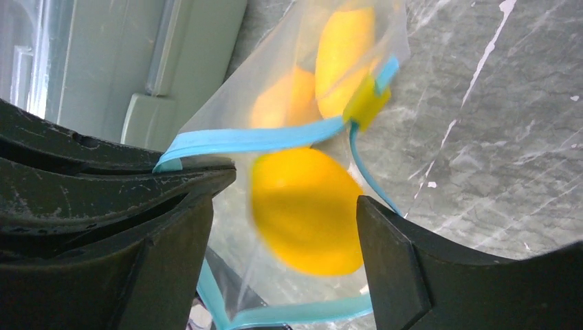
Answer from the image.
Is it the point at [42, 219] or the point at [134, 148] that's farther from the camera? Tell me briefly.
Probably the point at [134, 148].

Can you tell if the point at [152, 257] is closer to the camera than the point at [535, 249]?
yes

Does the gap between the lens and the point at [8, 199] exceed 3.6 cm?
yes

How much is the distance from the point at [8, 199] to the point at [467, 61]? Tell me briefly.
I get 30.6 cm.

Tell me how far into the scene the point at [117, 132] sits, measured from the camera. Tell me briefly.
36.6 cm.

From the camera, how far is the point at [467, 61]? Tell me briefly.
26.1 cm or so.

